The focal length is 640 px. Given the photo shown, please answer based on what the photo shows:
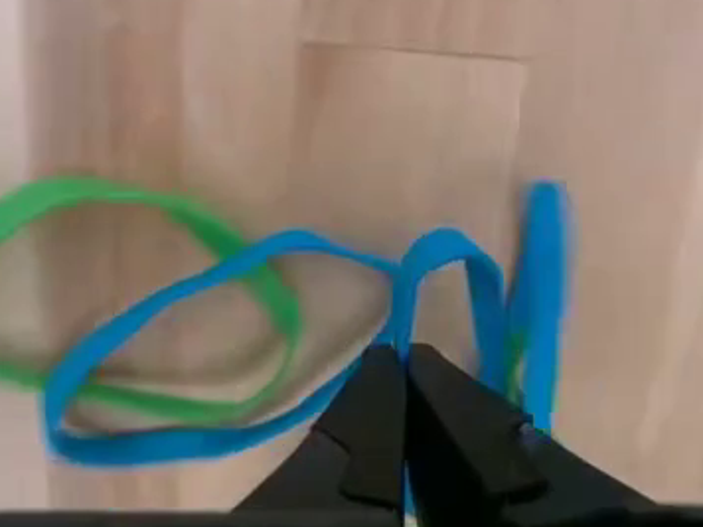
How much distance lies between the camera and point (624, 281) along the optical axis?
149 mm

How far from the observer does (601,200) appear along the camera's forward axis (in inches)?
5.58

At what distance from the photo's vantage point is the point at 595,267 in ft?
0.48

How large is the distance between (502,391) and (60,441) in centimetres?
9.0

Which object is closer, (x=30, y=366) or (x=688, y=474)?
(x=30, y=366)

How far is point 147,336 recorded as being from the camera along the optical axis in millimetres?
121

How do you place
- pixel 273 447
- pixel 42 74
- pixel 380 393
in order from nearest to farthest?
pixel 380 393 → pixel 42 74 → pixel 273 447

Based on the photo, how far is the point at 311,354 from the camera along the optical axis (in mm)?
132

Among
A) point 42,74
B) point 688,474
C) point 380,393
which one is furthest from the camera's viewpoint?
point 688,474

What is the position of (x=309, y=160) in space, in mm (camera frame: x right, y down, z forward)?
(-8, -19, 121)

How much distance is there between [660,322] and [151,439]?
12.0cm

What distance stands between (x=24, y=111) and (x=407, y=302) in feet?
0.26

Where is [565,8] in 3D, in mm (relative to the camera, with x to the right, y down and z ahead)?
(42, -50, 127)

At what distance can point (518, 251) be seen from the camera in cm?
13.9

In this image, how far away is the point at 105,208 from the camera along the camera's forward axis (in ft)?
0.37

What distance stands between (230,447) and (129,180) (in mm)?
56

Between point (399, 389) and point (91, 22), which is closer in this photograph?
point (399, 389)

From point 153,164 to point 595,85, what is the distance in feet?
0.30

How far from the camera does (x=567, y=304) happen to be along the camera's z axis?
0.15 m

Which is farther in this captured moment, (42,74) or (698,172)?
(698,172)

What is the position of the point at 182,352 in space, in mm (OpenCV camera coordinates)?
(-33, 17, 124)

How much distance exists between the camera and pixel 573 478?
63 mm
